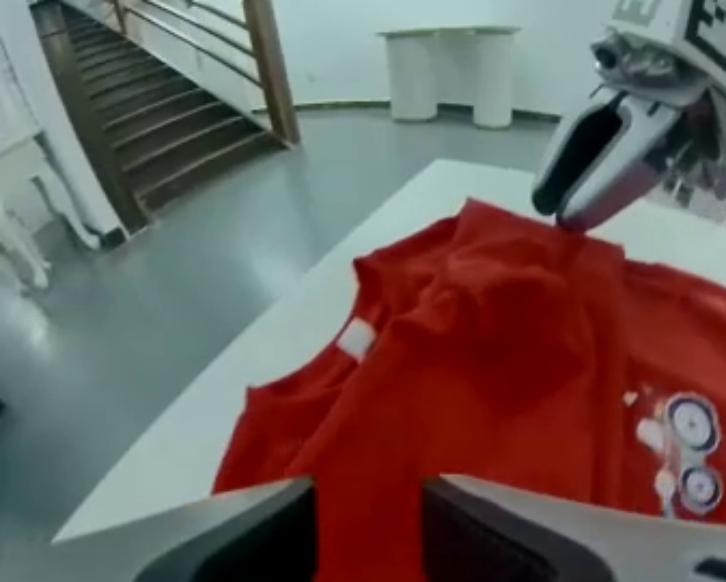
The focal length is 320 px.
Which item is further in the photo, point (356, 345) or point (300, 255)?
point (300, 255)

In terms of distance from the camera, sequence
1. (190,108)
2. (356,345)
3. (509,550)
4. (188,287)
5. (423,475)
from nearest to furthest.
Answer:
(509,550)
(423,475)
(356,345)
(188,287)
(190,108)

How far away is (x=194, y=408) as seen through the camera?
7.52 inches

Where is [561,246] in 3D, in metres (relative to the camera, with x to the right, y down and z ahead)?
(0.159, -0.038, 0.238)

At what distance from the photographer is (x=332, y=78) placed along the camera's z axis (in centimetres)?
319.7

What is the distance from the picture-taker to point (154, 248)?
1.489 m

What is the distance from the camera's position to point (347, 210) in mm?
1510

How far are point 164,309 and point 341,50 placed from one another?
3.148 metres

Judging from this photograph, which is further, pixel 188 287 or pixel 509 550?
pixel 188 287

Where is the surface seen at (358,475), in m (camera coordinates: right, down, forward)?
(-0.002, 0.085, 0.136)

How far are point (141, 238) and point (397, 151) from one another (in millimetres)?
1639

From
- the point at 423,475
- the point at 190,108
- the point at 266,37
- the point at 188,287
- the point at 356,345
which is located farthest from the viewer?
the point at 190,108

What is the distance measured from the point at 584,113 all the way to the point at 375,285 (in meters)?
0.203

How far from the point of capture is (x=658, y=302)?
7.57 inches

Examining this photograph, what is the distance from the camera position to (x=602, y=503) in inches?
4.41

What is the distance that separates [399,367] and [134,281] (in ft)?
5.055

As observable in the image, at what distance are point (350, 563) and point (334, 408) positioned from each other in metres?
0.075

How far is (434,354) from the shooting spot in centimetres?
17.9

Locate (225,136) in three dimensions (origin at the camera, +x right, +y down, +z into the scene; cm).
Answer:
(-105.1, -119.9, 230.1)

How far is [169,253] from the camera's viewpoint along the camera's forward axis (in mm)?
1435

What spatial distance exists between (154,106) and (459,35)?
8.150 ft

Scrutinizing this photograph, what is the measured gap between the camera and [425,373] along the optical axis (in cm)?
17.4
